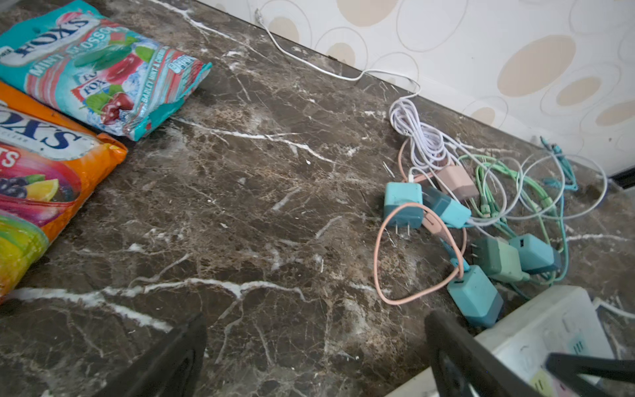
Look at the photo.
Prompt: How far ahead, along the approach direction, is the teal plug at x=453, y=212 from the gripper fingers? A rough figure will do.
Response: 16 cm from the fingertips.

Prompt: How far ahead, along the approach direction, is the candy bag at x=93, y=69 from the gripper fingers? A rough figure will do.
Response: 18 cm from the fingertips.

Prompt: The teal plug at x=453, y=212 is to the right of the end effector, true? Yes or no?
Response: yes

Prompt: side-to-side offset of the candy bag at x=93, y=69 from fingertips
A rough figure will do.
Response: 20 cm to the left to line up with the candy bag at x=93, y=69.

